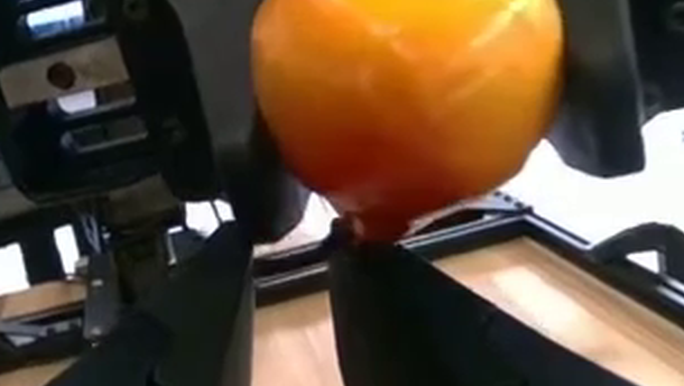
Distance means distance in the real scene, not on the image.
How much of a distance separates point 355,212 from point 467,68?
2.1 centimetres

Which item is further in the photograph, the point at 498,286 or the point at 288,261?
the point at 288,261

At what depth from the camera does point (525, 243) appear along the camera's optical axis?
0.725 m

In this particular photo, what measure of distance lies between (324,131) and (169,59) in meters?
0.073

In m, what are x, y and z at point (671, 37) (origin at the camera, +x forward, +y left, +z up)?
(0.129, -0.055, 0.027)

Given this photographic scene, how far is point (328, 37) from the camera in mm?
65

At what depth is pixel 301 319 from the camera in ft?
2.104

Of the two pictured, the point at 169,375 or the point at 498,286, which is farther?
the point at 498,286

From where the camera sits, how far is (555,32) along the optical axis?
0.226ft

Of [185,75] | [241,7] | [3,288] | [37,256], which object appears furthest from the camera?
[37,256]

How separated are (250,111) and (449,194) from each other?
0.021m

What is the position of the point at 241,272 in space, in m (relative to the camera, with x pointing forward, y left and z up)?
(0.086, 0.012, -0.009)

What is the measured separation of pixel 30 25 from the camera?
15.1cm

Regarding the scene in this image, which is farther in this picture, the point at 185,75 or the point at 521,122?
the point at 185,75

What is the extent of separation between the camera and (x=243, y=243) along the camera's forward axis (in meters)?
0.094

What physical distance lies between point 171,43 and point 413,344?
0.079 metres

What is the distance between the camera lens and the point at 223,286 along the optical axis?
0.263ft

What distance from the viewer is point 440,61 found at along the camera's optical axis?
6.3 centimetres

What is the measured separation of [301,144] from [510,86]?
19 millimetres

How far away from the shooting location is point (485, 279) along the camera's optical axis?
2.198ft

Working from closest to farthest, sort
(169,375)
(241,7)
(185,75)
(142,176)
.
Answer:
(169,375), (241,7), (185,75), (142,176)

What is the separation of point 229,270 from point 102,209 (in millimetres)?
564

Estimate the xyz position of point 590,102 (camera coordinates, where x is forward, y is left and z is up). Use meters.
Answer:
(0.074, -0.024, 0.009)
